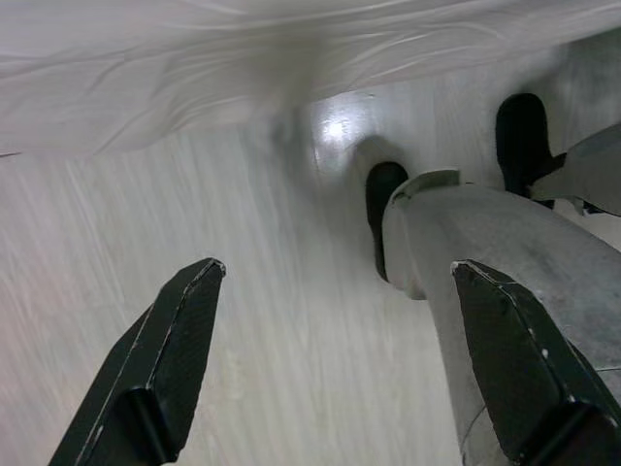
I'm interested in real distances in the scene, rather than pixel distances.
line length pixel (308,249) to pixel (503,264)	485 millimeters.
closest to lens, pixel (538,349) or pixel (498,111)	Pixel (538,349).
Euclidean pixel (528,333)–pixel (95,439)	78 millimeters.
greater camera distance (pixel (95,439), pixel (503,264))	Pixel (503,264).
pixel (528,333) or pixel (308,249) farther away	Pixel (308,249).
